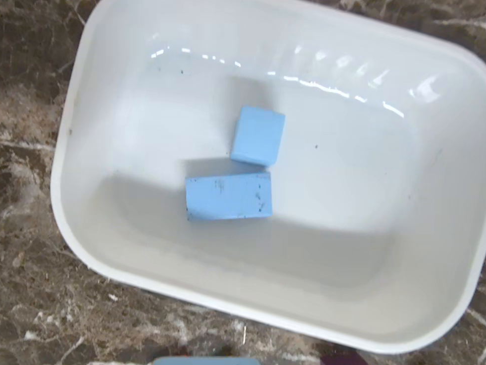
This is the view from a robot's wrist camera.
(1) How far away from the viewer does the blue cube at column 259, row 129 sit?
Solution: Approximately 21.7 cm.
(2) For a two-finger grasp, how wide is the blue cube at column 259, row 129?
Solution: Approximately 3.0 cm.
